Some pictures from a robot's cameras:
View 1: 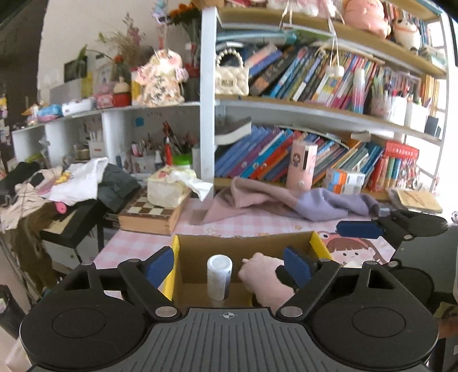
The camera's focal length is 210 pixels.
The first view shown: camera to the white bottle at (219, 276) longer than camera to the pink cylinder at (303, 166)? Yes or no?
No

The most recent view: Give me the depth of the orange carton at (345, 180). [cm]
I'd say 65.1 cm.

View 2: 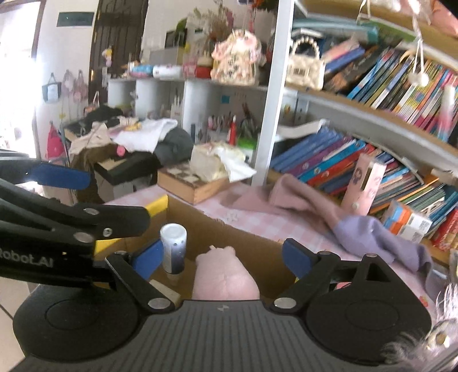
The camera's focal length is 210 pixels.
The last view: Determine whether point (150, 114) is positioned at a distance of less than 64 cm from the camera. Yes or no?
No

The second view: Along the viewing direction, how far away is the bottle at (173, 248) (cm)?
I'd estimate 25.4 cm.

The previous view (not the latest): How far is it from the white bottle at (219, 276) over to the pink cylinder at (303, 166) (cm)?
Close to 46.6 cm.

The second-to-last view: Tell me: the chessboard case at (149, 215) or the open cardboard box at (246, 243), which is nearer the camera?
The open cardboard box is closest.

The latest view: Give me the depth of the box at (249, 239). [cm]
I'd estimate 28.2 cm.

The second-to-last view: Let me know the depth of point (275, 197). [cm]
Approximately 59.3 cm.

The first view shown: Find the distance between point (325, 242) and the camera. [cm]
Close to 50.2 cm.

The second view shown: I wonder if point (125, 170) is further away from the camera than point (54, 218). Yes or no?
Yes

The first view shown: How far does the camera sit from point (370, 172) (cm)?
Maybe 69.1 cm.

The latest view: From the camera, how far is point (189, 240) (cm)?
It's about 34.0 cm away.

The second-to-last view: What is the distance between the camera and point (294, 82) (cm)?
It's roughly 59.3 cm from the lens.

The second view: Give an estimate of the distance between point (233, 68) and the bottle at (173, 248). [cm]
It comes to 54.0 cm.

